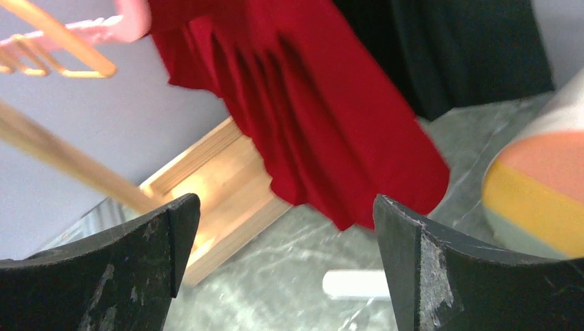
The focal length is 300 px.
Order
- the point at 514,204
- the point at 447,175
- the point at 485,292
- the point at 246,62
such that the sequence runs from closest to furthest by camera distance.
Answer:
the point at 485,292, the point at 514,204, the point at 447,175, the point at 246,62

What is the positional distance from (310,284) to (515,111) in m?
0.429

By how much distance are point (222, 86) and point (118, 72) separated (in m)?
0.242

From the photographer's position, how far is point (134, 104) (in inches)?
23.59

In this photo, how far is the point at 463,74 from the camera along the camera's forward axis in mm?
256

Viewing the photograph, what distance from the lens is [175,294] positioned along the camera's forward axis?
119 millimetres

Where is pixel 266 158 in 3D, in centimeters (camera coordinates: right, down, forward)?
(-5.5, -1.0, 53.0)

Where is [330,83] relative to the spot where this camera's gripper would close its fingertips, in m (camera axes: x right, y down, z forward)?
(0.031, -0.080, 0.078)

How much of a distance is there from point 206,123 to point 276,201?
326 millimetres

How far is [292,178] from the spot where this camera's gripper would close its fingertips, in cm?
28.0

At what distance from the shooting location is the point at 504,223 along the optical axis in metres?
0.321

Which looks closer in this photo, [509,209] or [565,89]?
[565,89]

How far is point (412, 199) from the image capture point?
0.977 feet

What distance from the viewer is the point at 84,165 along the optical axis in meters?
0.382

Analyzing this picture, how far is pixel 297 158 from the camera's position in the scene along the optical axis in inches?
13.23

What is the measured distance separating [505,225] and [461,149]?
182 millimetres

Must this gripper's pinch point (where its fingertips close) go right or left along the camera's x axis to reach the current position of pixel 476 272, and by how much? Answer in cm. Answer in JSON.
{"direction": "right", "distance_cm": 4.4}

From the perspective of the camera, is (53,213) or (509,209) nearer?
(509,209)

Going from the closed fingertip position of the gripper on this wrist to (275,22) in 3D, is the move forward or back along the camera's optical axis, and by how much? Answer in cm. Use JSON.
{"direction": "forward", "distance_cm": 6.7}

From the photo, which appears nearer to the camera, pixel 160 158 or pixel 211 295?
pixel 211 295

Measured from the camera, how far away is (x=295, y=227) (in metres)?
0.493

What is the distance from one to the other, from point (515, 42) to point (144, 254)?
276mm

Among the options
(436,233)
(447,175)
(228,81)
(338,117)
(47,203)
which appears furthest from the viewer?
(47,203)

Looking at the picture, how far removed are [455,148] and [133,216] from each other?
638 mm

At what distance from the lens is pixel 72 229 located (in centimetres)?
66.3

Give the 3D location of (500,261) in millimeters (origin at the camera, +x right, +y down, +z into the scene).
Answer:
(42, 20, 62)

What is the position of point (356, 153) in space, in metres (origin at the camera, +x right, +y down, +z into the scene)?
(0.052, -0.009, 0.265)
